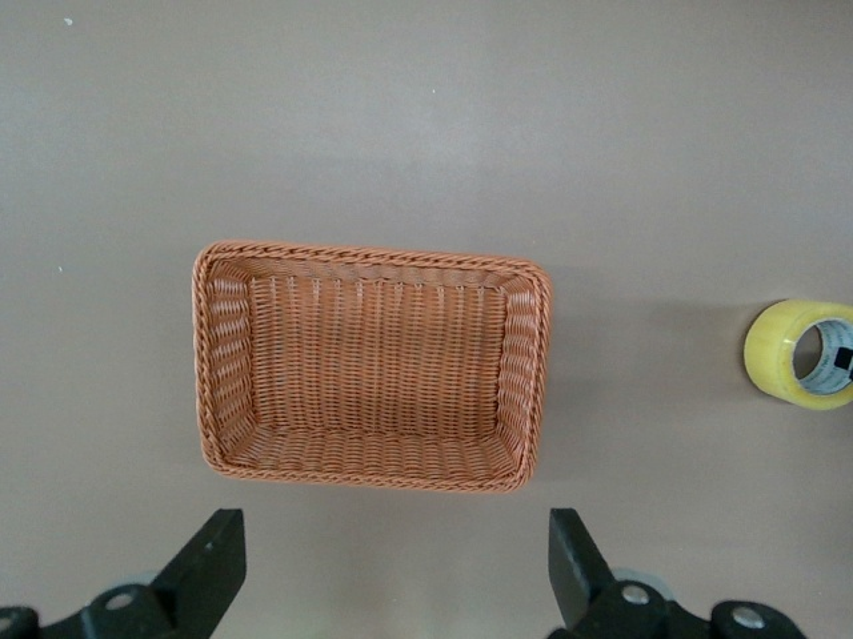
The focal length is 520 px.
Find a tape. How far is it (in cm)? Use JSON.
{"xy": [780, 326], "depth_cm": 52.3}
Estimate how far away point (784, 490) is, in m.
0.604
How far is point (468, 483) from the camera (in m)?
0.532
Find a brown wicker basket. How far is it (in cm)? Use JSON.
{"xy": [368, 366], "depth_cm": 56.9}
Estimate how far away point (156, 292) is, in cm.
55.2
